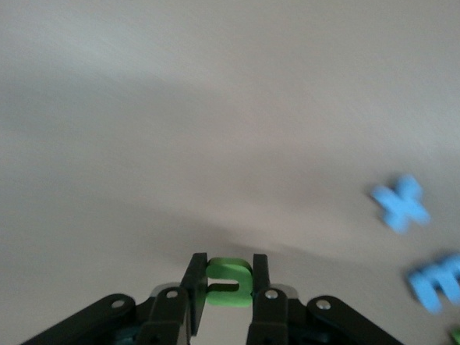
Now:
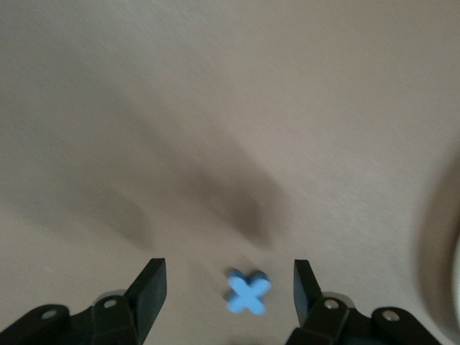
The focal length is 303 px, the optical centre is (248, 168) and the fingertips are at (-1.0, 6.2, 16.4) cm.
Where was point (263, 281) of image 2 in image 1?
[408, 183]
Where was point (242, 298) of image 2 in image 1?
[398, 210]
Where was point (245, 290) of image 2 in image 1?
[397, 201]
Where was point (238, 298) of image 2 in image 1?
[394, 211]
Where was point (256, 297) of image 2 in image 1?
[412, 202]
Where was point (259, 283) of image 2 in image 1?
[406, 188]
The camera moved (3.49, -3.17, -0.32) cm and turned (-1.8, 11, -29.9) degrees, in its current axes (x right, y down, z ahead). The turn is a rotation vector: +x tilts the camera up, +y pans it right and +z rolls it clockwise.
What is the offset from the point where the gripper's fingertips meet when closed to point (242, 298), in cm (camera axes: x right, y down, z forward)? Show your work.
Match in image 1: (398, 210)
Lens distortion: small
Without the rotation = (398, 210) rotated by (1.8, -11, 29.9) degrees = (298, 249)
Disparity in x = 298 - 242 = 56 px
Pixels from centre = 298 - 248 = 50 px
Depth = (focal length · move right - pixels from centre · move ahead) / disparity = (303 · 3.49 - 50 · (-0.32)) / 56 = (1057.47 - (-16)) / 56 = 1073.47 / 56 = 19.2 cm
Right of the camera = (x - centre x) · depth / focal length = (242 - 248) · 19.2 / 303 = -0.4 cm
Down from the camera = (y - centre y) · depth / focal length = (298 - 168) · 19.2 / 303 = 8.2 cm
From the fingertips = (right, down, depth) - fingertips = (-0.4, 8.2, 19.2) - (-1.0, 6.2, 16.4) = (0.6, 2.0, 2.8) cm
Would closing now pinch that exact spot? no
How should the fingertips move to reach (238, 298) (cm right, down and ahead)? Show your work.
Match in image 1: (394, 211)
Lens distortion: small
Without the rotation = (394, 211) rotated by (1.8, -11, 29.9) degrees = (295, 248)
Disparity in x = 295 - 238 = 57 px
Pixels from centre = 295 - 248 = 47 px
Depth = (focal length · move right - pixels from centre · move ahead) / disparity = (303 · 3.49 - 47 · (-0.32)) / 57 = (1057.47 - (-15.04)) / 57 = 1072.51 / 57 = 18.8 cm
Right of the camera = (x - centre x) · depth / focal length = (238 - 248) · 18.8 / 303 = -0.6 cm
Down from the camera = (y - centre y) · depth / focal length = (298 - 168) · 18.8 / 303 = 8.1 cm
From the fingertips = (right, down, depth) - fingertips = (-0.6, 8.1, 18.8) - (-1.0, 6.2, 16.4) = (0.4, 1.9, 2.4) cm
Would closing now pinch that exact spot? no
